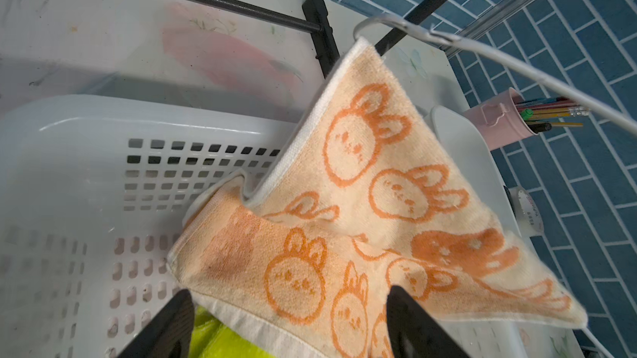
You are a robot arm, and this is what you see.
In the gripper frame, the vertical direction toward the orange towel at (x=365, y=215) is down.
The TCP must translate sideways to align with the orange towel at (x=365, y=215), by 5.6 cm right.
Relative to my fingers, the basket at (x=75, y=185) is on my left.
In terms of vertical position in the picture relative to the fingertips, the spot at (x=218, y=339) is further down.
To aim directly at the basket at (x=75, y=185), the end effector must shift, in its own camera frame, up.
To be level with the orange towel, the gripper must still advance 8.5 cm.
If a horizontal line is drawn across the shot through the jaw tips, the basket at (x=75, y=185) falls above it.
